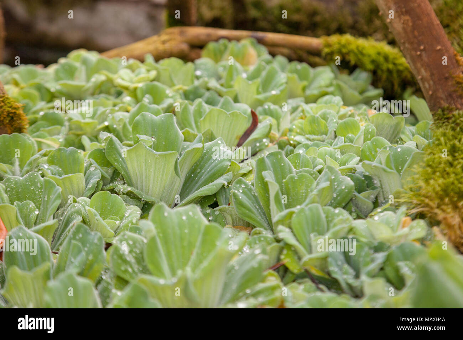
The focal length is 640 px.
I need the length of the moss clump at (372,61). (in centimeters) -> 20
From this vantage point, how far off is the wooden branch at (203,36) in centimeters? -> 129
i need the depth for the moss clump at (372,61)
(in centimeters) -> 117
